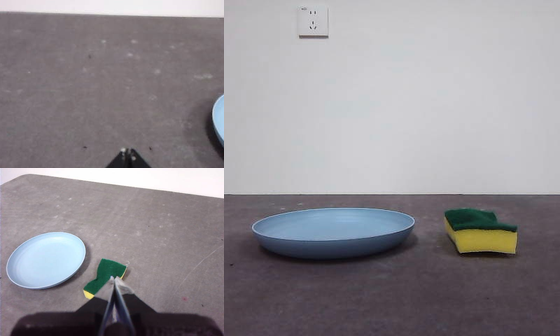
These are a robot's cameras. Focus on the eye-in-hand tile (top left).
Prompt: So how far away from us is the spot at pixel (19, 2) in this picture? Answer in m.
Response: 0.741 m

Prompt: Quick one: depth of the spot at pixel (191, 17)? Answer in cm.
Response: 76.8 cm

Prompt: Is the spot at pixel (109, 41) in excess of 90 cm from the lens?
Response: no

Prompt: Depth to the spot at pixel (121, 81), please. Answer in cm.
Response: 44.3 cm

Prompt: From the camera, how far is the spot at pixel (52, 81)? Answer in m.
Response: 0.436 m

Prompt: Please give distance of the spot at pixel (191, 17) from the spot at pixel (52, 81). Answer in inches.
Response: 19.3 in

